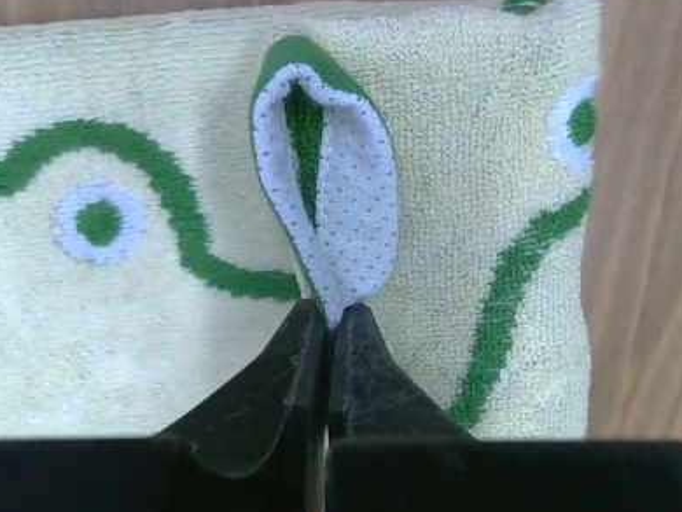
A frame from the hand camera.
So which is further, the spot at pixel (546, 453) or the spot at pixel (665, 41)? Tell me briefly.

My answer is the spot at pixel (665, 41).

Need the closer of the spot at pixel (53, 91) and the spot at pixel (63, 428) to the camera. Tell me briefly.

the spot at pixel (53, 91)

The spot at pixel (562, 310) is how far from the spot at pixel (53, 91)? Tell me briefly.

It comes to 12.5 cm.

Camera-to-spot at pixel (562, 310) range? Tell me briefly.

Somewhere near 16.0 cm.

